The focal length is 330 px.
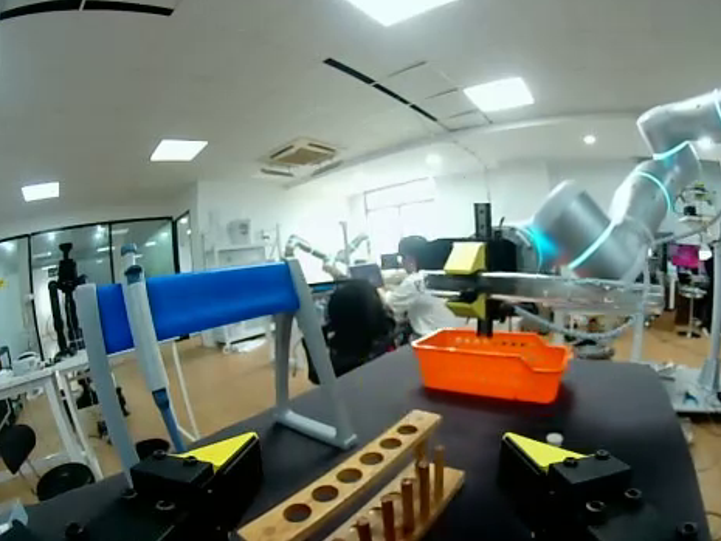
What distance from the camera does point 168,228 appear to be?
529.8 cm

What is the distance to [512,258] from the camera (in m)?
0.32

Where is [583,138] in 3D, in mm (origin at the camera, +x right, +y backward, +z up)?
(2882, -3398, 1886)

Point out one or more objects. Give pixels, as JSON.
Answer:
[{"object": "rack", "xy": [354, 527]}]

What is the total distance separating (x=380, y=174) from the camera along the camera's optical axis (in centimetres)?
548.7

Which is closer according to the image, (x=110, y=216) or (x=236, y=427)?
(x=236, y=427)

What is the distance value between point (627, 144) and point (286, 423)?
5.11 m

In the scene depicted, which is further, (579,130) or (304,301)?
(579,130)

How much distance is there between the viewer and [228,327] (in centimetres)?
441.2

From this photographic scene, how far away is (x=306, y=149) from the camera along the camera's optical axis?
4.14 m

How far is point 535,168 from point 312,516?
18.109 feet

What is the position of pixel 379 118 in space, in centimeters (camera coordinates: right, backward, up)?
(18.5, -342.3, 171.8)

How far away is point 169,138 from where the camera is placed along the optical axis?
9.756 ft

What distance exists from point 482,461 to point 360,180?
18.811 feet

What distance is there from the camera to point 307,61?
218.4 cm

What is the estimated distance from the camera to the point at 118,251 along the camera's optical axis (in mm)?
4558

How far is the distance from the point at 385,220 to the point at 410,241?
426.7 cm

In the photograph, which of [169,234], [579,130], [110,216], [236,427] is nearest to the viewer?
[236,427]
